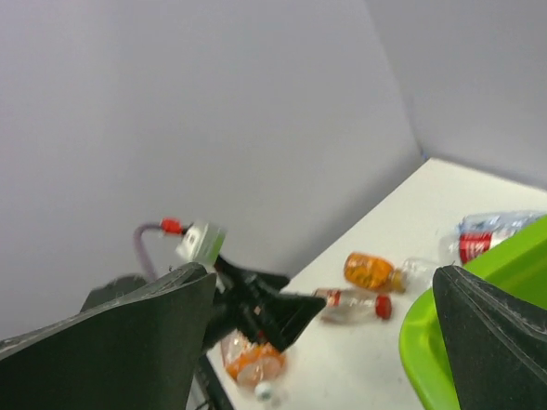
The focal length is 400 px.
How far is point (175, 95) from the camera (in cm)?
68.7
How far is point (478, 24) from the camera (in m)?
0.662
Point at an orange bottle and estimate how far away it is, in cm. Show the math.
Pixel: (370, 271)
Edges: (345, 267), (406, 280)
Apparent span = √((406 − 345)² + (280 − 267)²) = 62 px
Actual span ≈ 11.8 cm
Depth = focal length × actual span / apparent span = 400 × 11.8 / 62 = 76.1 cm
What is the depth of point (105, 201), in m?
0.682
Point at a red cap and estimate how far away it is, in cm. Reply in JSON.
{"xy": [384, 307], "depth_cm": 70.3}
